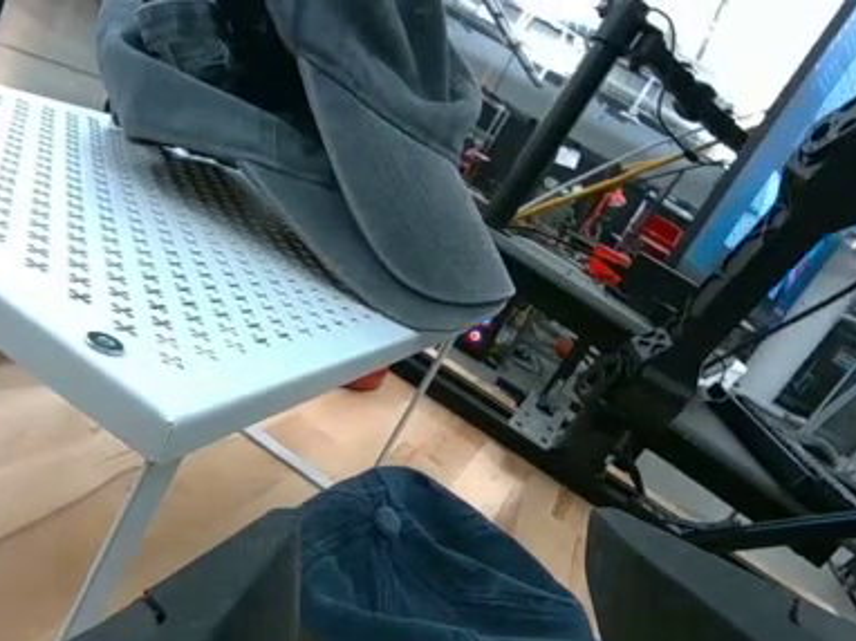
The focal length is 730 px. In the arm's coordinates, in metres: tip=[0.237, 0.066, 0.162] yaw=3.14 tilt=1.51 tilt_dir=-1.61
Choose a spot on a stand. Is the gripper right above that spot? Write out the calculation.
Stand: pixel (63, 225)
Going straight down, the gripper lands: below the picture
Gap right in the picture ≈ -0.107 m
Gap up in the picture ≈ 0.140 m
Picture right, in the arm's axes = (cos(yaw), sin(yaw)) = (cos(3.14), sin(3.14)) = (-1.000, 0.002)
Picture up, in the arm's axes = (-sin(yaw), cos(yaw)) = (-0.002, -1.000)
Move = gap right · picture right + gap up · picture up = -0.107 · (-1.000, 0.002) + 0.140 · (-0.002, -1.000) = (0.107, -0.140) m
New position = tip + move = (0.237, 0.066) + (0.107, -0.140) = (0.344, -0.074) m
Distance to move = √(0.107² + (-0.140)²) = 0.176 m
Lined up (within 0.02 m)? 0.176 ≥ 0.02, so no
